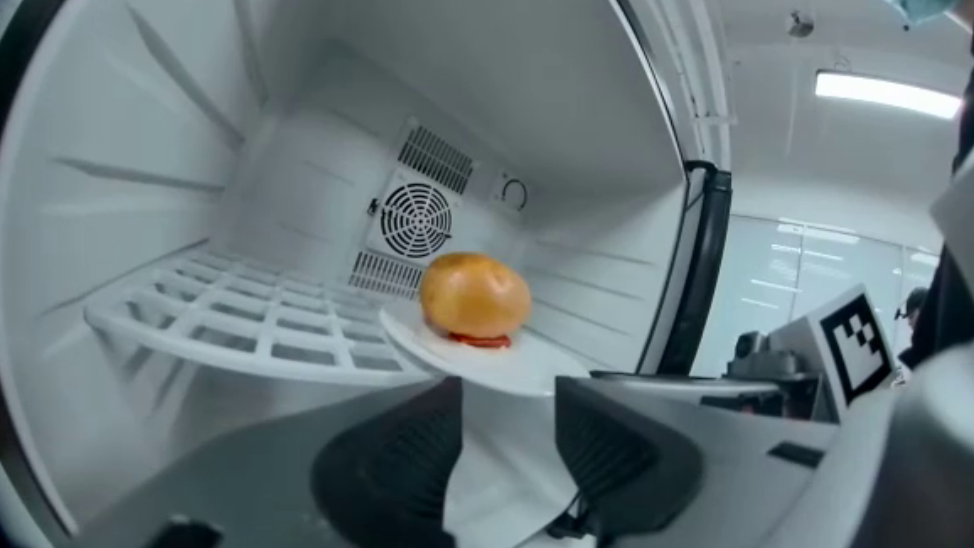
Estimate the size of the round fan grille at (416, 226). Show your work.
Physical size ~ 8.1 cm
Edge pixels: (416, 182), (416, 257)
Size in the image = 257 - 182 = 75 px
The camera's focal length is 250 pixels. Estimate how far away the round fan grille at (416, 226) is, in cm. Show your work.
Depth = focal length * physical size / size in the image = 250 * 8.1 / 75 = 27.0 cm
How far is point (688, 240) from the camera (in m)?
0.255
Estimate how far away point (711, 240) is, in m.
0.239
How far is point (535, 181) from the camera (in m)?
0.370
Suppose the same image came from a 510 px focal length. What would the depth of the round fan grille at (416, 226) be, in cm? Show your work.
Depth = focal length * physical size / size in the image = 510 * 8.1 / 75 = 55.1 cm
